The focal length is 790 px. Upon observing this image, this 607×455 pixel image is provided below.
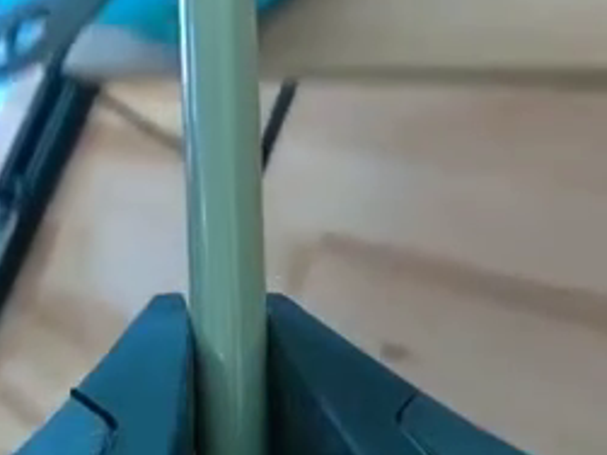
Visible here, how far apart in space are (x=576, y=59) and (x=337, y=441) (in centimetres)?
15.9

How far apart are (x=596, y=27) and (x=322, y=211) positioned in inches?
9.81

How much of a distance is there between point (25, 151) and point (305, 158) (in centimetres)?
31.7

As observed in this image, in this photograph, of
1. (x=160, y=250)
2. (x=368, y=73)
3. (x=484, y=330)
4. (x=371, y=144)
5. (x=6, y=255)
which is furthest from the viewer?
(x=6, y=255)

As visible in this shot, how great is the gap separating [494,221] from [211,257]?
29.7 centimetres

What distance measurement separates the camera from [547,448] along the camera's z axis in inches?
12.77

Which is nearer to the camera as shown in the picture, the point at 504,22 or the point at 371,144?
the point at 504,22

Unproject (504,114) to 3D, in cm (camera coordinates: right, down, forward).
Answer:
(9.2, -5.3, 39.2)

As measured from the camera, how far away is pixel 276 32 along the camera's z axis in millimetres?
278

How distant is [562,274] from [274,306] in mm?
267

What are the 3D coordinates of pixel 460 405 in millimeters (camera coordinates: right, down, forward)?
(64, 75, 353)

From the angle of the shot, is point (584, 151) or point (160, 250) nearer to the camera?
point (584, 151)

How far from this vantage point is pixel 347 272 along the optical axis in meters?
0.42

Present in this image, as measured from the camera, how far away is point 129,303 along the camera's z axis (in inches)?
20.56

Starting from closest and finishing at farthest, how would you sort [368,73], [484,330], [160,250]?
[368,73], [484,330], [160,250]

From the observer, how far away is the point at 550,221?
358 mm

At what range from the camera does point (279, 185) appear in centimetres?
47.2

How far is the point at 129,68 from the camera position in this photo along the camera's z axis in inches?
13.46

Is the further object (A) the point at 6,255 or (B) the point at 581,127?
(A) the point at 6,255

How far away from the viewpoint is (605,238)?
0.34 m

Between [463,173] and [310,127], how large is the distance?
4.32 inches

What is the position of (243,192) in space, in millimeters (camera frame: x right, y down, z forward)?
(-7, -4, 94)

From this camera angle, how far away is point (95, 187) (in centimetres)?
60.3
